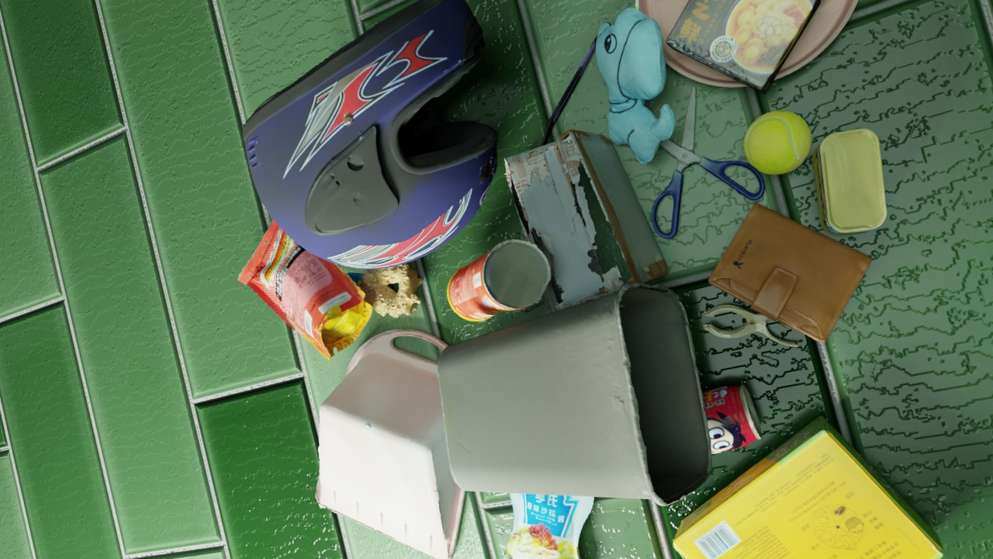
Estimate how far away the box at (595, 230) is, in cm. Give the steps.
Edge pixels: (560, 136), (613, 290)
Real size ≈ 17.9 cm
Size in pixels = √((613 − 560)² + (290 − 136)²) = 163 px
Focal length ≈ 710 px
Distance = focal length × real size ÷ size in pixels = 710 × 17.9 ÷ 163 = 78.0 cm
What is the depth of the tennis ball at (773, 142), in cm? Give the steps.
Edge pixels: (743, 142), (812, 142)
Real size ≈ 7.2 cm
Size in pixels = 812 − 743 = 69 px
Distance = focal length × real size ÷ size in pixels = 710 × 7.2 ÷ 69 = 74.1 cm
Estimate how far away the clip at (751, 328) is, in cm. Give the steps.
Edge pixels: (704, 330), (797, 342)
Real size ≈ 10.2 cm
Size in pixels = √((797 − 704)² + (342 − 330)²) = 94 px
Distance = focal length × real size ÷ size in pixels = 710 × 10.2 ÷ 94 = 77.0 cm
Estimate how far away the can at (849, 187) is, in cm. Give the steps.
Edge pixels: (850, 129), (850, 233)
Real size ≈ 10.3 cm
Size in pixels = 233 − 129 = 104 px
Distance = focal length × real size ÷ size in pixels = 710 × 10.3 ÷ 104 = 70.3 cm
